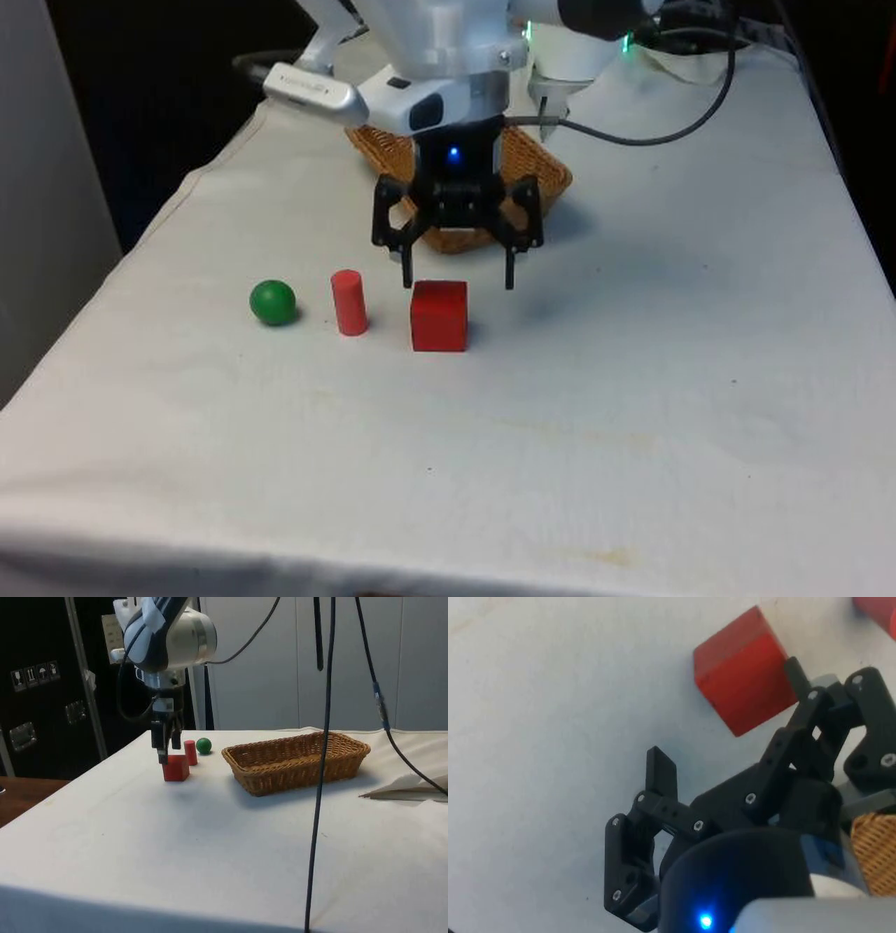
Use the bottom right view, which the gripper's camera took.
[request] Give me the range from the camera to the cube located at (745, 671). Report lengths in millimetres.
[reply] Approx. 233 millimetres.
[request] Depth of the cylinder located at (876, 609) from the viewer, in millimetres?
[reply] Approx. 229 millimetres.
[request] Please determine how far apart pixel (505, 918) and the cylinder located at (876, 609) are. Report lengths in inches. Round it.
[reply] Approx. 18 inches.
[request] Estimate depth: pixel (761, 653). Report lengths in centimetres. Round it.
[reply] Approx. 22 centimetres.
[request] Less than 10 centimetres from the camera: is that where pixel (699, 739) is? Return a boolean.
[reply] False
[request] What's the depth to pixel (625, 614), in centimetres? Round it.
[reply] Approx. 27 centimetres.
